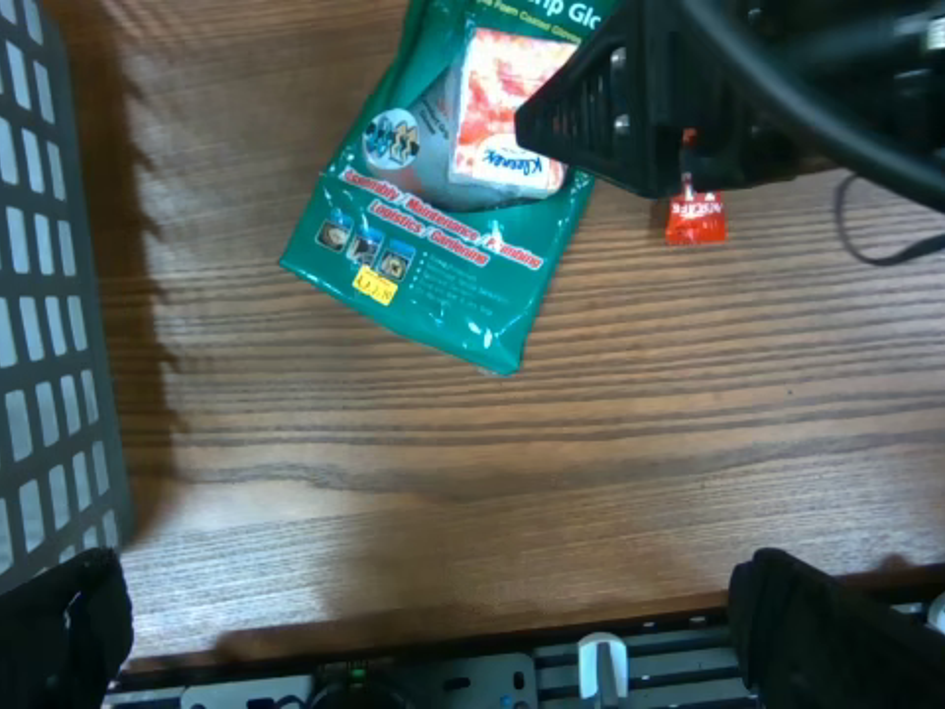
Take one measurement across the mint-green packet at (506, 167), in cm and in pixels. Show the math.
Actual size ≈ 12.5 cm
Edges: (365, 108), (587, 201)
Apparent size = sqrt((587 - 365)^2 + (201 - 108)^2) = 241 px
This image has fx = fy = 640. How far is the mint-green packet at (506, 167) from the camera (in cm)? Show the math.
Distance = focal length * actual size / apparent size = 640 * 12.5 / 241 = 33.2 cm
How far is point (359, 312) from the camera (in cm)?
33.8
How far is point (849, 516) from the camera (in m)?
0.372
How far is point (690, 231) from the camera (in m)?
0.344
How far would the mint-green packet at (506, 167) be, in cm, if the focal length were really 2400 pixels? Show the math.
Distance = focal length * actual size / apparent size = 2400 * 12.5 / 241 = 124.5 cm
